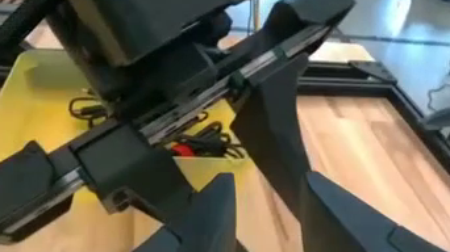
Lining my fingers up with the yellow tray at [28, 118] takes a sideways move of 241 mm to the left.
The forward offset of the yellow tray from the gripper's fingertips along the approach axis is 355 mm.
